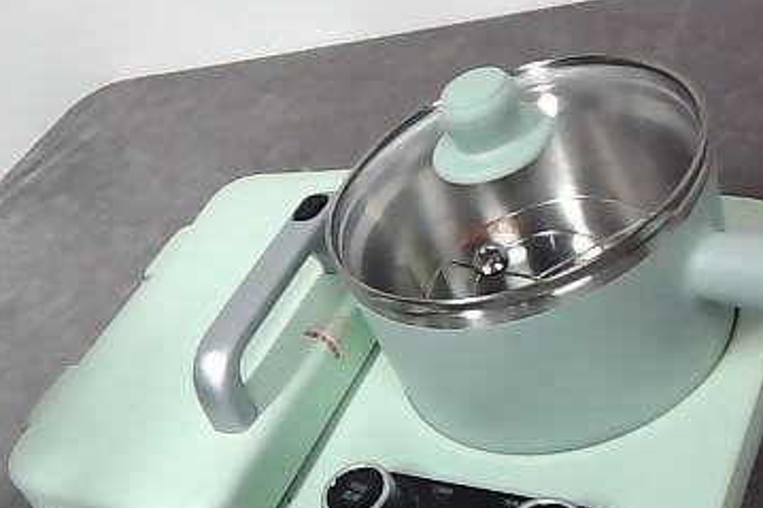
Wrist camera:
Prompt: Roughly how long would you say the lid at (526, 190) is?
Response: approx. 154 millimeters

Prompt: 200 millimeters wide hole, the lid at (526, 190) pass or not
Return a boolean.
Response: true

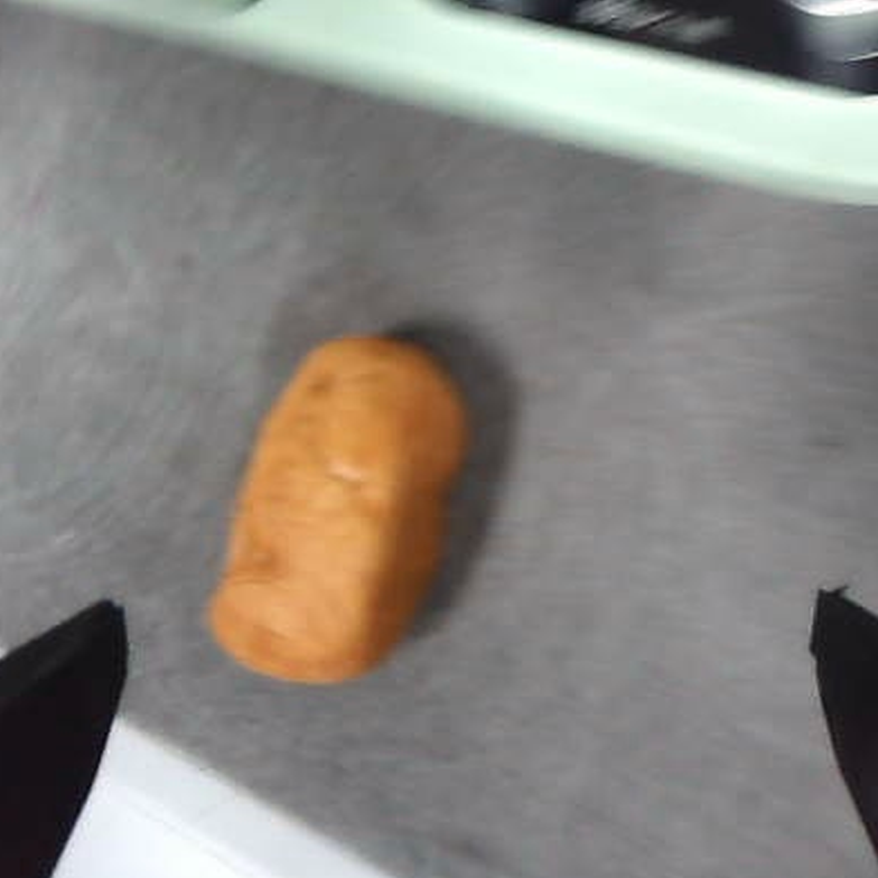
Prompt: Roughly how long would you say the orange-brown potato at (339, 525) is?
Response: approx. 91 millimeters

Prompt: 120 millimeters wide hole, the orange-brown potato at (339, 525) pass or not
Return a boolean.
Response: true

